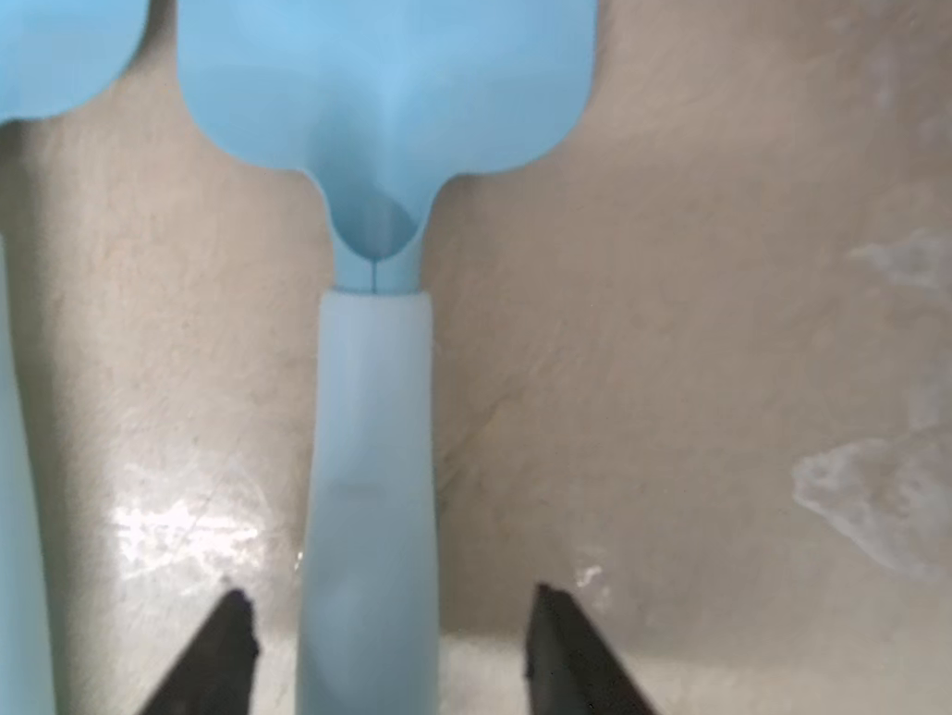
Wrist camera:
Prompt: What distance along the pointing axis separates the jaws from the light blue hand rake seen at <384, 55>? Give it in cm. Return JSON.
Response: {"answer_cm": 4.3}

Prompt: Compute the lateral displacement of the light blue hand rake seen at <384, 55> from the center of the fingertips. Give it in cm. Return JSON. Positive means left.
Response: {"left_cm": 0.3}

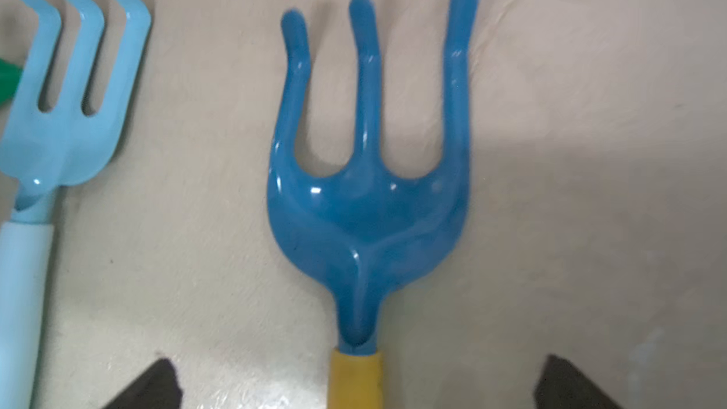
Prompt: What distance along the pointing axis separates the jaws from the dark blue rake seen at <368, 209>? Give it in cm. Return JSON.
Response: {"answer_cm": 5.6}

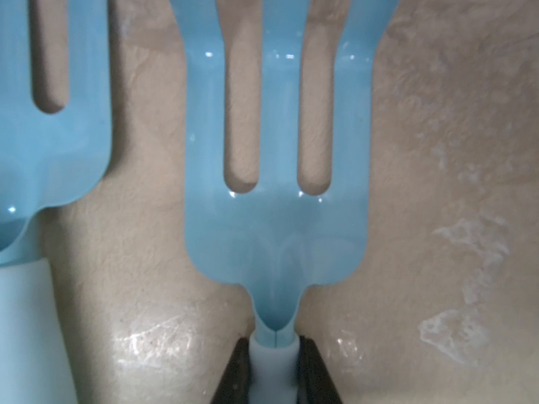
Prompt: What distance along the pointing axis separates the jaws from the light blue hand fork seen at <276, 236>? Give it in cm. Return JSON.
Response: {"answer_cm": 1.8}

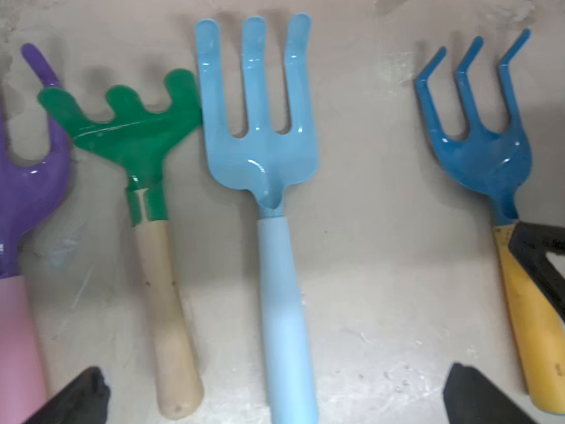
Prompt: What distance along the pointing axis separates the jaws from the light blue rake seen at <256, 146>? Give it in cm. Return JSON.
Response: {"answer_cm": 12.8}

